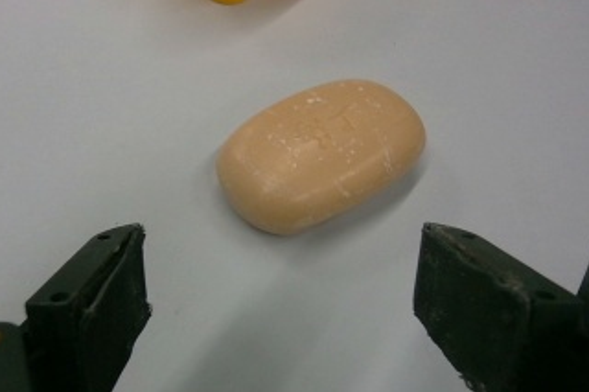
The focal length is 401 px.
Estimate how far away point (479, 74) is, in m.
0.228
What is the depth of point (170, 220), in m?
0.163
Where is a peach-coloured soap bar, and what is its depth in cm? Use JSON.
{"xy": [321, 153], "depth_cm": 14.9}
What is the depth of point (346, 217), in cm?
16.8
